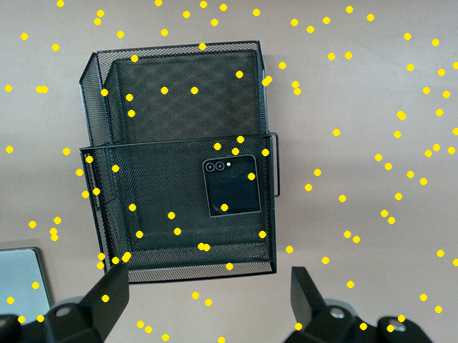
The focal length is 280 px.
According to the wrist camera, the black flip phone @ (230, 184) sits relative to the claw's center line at 2 centimetres up.
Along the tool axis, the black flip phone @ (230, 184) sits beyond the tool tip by 22 centimetres.
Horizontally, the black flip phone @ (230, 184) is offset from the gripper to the right.
